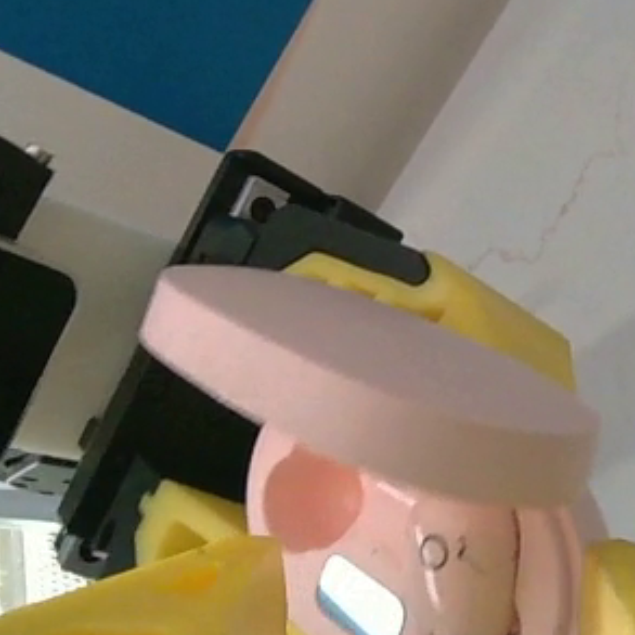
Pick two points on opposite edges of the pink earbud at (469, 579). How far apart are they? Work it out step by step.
Physical size ≈ 1.2 cm
Edge pixels: (409, 576), (515, 582)
Size in pixels = √((515 − 409)² + (582 − 576)²) = 106 px
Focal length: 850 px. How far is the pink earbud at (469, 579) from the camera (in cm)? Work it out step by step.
Distance = focal length × physical size / size in pixels = 850 × 1.2 / 106 = 9.6 cm
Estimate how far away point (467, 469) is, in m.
0.080
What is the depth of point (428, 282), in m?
0.146
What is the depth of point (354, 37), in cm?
74.0
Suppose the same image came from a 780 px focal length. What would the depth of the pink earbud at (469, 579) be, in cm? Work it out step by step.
Distance = focal length × physical size / size in pixels = 780 × 1.2 / 106 = 8.8 cm
